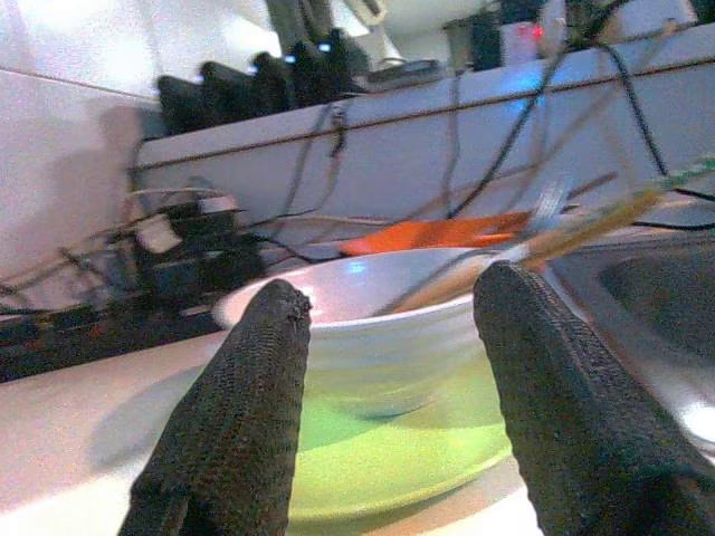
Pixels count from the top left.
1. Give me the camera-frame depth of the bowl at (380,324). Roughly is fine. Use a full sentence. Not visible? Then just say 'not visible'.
Relative to the camera, the bowl at (380,324) sits at a depth of 184mm.
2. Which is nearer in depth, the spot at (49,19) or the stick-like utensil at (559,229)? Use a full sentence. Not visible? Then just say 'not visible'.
Out of the spot at (49,19) and the stick-like utensil at (559,229), closest to the camera is the stick-like utensil at (559,229).
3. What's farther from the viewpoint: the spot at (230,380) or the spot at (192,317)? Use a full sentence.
Of the spot at (230,380) and the spot at (192,317), the more remote from the camera is the spot at (192,317).
